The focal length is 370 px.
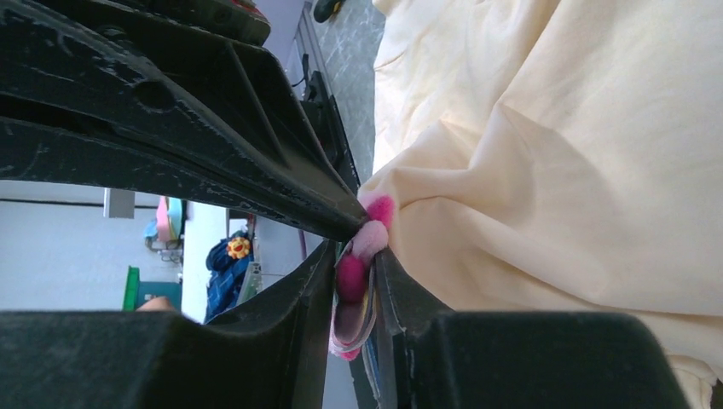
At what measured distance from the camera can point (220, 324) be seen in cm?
6.9

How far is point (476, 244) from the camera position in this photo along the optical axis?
0.199 meters

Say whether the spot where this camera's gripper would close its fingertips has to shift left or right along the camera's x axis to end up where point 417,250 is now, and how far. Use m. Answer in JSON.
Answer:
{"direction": "right", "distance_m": 0.032}

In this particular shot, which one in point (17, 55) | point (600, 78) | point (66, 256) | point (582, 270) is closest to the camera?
point (17, 55)

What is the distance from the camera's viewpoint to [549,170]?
0.206 meters

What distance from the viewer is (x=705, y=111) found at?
0.485ft

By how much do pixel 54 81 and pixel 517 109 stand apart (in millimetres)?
213

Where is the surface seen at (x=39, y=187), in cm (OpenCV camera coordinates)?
(-258.2, -11.7, 287.3)

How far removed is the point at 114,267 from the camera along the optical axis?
9.053ft

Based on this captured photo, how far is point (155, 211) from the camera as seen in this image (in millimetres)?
3126

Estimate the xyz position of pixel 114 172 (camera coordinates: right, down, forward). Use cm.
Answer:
(-7.1, -0.9, 10.3)

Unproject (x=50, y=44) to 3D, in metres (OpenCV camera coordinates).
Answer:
(-0.066, -0.033, 0.077)

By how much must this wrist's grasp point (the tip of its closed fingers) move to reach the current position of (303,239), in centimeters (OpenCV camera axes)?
(-9.8, 4.1, 44.9)

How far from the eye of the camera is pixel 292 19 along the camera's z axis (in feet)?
2.364

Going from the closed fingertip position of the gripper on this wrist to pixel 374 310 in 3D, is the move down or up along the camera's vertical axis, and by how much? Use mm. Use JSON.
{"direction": "down", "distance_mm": 22}

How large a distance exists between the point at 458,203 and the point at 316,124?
14.52 inches

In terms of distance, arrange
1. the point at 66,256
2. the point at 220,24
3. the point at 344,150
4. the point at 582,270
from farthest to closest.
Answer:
the point at 66,256 > the point at 344,150 > the point at 582,270 > the point at 220,24

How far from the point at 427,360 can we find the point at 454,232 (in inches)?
6.68

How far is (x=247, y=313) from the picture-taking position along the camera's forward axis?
76 mm

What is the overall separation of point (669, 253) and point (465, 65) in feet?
0.595

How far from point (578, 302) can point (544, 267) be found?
1.9cm

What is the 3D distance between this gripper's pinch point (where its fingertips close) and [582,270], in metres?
0.101

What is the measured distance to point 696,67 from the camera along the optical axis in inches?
5.97

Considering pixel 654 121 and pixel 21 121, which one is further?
pixel 654 121

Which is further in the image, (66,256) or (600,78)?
(66,256)

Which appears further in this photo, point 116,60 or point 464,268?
point 464,268

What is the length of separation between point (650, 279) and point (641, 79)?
0.304ft
